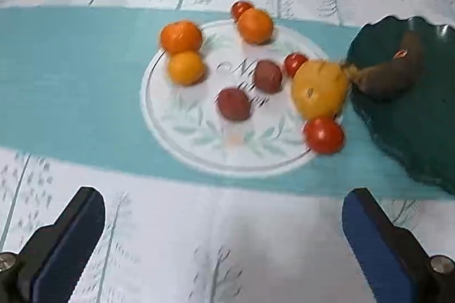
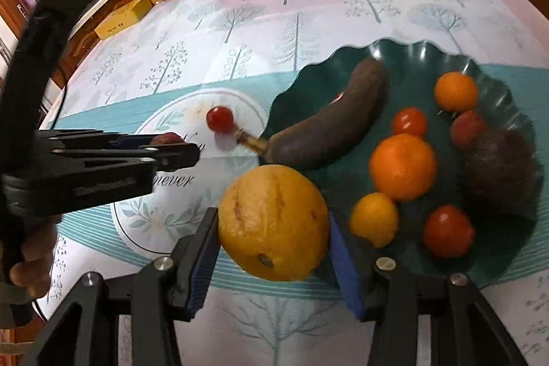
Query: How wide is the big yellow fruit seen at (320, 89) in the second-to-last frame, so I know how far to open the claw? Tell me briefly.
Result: The big yellow fruit seen at (320, 89) in the second-to-last frame is roughly 5.1 cm across.
